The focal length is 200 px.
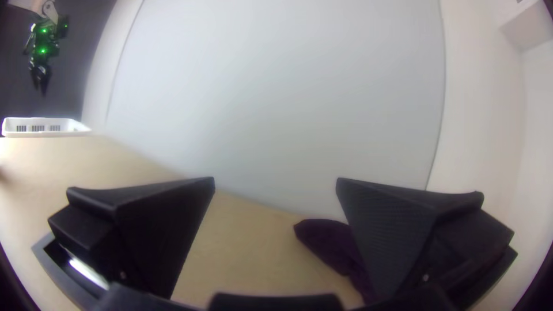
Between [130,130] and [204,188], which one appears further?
[130,130]

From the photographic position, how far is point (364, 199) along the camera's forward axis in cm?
7.6

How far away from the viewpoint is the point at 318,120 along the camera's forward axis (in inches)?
28.57

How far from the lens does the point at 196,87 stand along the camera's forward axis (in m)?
0.817

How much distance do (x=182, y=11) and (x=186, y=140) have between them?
72.1cm

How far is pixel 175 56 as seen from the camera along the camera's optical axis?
0.850m

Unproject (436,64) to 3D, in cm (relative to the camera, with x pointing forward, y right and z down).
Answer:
(63.3, 71.3, -30.4)

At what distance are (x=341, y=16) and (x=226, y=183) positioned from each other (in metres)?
0.860

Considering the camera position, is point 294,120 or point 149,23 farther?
point 149,23

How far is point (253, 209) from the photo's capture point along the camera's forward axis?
52.1 cm

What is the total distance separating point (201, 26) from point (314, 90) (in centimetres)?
64.0

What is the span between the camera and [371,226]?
6.9cm

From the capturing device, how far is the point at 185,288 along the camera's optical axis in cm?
18.8

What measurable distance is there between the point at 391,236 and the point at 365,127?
2.318 ft

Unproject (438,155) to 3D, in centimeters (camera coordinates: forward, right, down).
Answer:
(64.2, 69.6, 10.0)

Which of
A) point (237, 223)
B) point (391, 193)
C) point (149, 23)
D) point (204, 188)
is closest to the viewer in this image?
point (391, 193)

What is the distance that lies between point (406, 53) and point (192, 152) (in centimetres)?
103.2

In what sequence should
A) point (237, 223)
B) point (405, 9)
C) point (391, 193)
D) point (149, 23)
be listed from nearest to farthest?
point (391, 193), point (237, 223), point (405, 9), point (149, 23)

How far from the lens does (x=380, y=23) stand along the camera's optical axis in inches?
26.70

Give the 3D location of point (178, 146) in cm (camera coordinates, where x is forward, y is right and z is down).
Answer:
(83.2, -45.5, 6.7)

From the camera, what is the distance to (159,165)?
62.1 centimetres

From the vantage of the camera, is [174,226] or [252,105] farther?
[252,105]

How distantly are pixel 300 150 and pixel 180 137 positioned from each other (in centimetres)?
54.3
